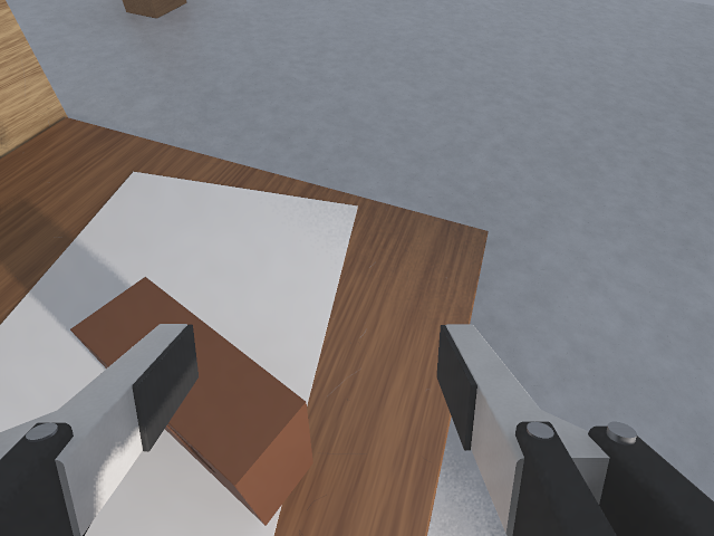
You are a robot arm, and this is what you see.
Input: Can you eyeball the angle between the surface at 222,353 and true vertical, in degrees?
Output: 90 deg.
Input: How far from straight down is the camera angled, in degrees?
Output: 40 deg.
